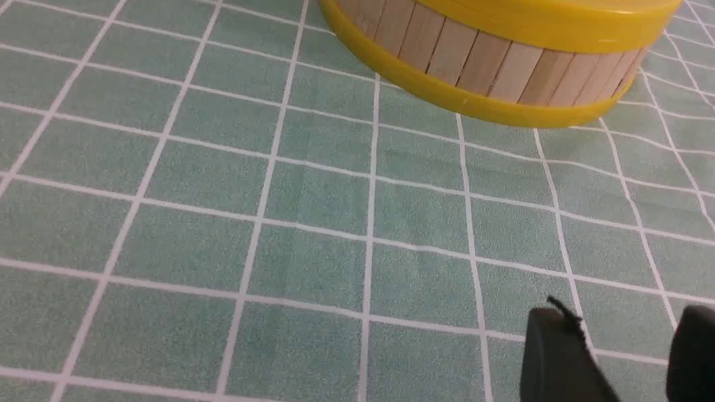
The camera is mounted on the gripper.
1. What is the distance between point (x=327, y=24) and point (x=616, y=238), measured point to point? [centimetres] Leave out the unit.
20.4
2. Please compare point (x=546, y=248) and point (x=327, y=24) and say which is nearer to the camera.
point (x=546, y=248)
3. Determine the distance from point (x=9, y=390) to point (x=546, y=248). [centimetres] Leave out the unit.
21.6
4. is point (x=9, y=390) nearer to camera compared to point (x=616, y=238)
Yes
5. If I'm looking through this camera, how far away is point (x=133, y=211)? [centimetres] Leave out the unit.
23.9
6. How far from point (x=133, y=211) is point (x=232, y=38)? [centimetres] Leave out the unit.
13.2
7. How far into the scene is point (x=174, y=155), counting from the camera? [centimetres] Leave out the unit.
26.4
